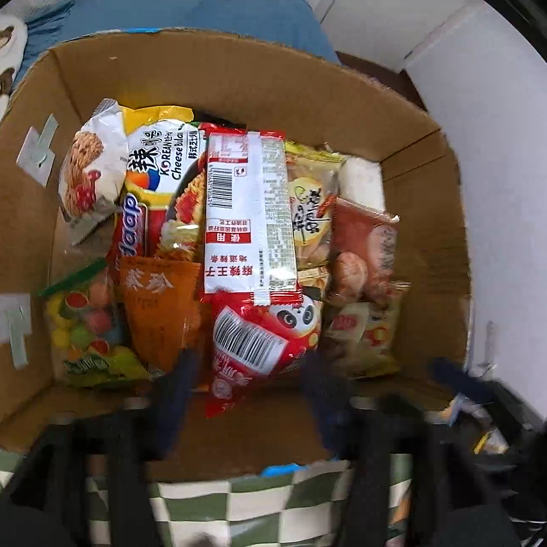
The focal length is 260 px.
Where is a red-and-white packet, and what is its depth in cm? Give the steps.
Pixel: (248, 259)
Opposite edges: (205, 216), (290, 216)
Apparent span = 290 - 205 = 85 px
Physical span ≈ 5.3 cm
Distance from the camera = focal length * physical span / apparent span = 260 * 5.3 / 85 = 16.2 cm
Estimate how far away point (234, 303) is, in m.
0.145
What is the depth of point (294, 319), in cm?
17.0
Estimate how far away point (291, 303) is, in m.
0.150
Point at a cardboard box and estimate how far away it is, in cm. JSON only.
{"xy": [244, 80], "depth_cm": 14.5}
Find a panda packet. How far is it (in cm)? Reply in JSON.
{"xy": [274, 333], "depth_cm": 16.0}
